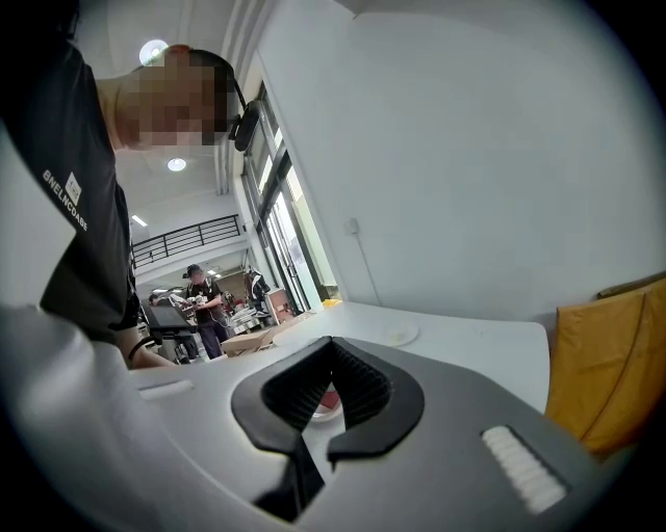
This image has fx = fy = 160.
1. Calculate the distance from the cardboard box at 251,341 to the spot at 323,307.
49.9 inches
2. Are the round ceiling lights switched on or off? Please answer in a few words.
Switched on
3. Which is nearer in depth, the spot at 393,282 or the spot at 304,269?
the spot at 393,282
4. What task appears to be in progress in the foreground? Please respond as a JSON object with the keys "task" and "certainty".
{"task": "a person in a dark shirt is leaning over a white table where a gripper is being used, possibly to handle a small object", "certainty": "low"}
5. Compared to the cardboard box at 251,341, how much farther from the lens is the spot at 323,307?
47.9 inches
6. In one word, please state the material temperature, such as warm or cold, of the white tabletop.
Indeterminable
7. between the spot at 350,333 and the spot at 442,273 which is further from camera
the spot at 350,333
